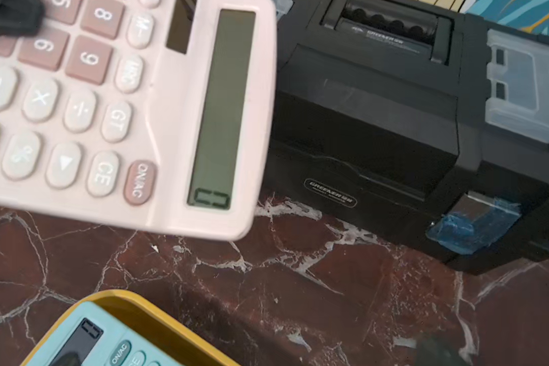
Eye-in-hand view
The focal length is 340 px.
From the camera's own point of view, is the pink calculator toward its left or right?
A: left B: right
A
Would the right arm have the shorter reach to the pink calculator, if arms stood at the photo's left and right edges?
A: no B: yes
A
